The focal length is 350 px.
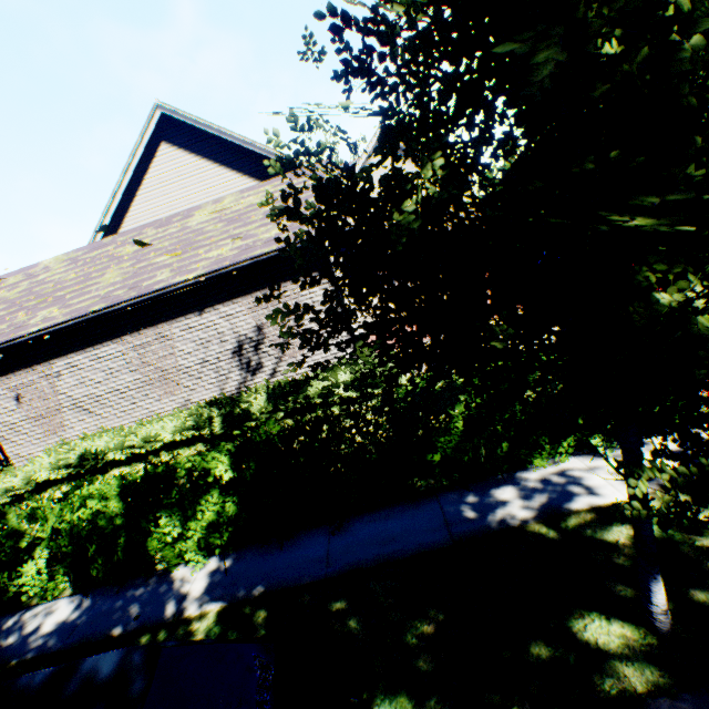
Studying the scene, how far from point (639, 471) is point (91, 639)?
6988mm

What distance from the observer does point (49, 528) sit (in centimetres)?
551

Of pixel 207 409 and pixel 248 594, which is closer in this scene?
pixel 248 594

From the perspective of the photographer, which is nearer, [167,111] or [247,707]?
[247,707]

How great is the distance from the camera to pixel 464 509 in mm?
5160

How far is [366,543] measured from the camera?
5125 millimetres

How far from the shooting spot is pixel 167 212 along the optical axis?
15539 mm

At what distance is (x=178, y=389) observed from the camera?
9320 millimetres

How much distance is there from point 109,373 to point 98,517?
4.64 m

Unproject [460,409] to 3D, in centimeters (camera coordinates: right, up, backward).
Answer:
(150, -78, -502)

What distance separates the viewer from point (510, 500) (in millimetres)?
5047

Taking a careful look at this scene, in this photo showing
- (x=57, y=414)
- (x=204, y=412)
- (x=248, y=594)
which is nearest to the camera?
(x=248, y=594)

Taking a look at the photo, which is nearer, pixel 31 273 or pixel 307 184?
pixel 307 184

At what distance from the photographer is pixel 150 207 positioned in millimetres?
15508

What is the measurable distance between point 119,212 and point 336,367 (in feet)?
59.5

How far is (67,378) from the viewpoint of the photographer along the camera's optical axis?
9.30 m

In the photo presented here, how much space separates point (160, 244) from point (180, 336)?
2.97 meters

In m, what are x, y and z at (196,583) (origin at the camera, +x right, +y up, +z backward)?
(-2.43, -3.52, -5.45)

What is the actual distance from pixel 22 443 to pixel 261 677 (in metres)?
11.1

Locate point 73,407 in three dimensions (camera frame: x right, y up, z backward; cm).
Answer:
(-749, -140, -946)

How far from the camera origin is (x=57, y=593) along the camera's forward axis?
6.13m

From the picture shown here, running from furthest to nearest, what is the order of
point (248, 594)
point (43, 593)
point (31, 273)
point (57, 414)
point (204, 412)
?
point (31, 273), point (57, 414), point (204, 412), point (43, 593), point (248, 594)

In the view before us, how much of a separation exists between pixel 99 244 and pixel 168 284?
180 inches
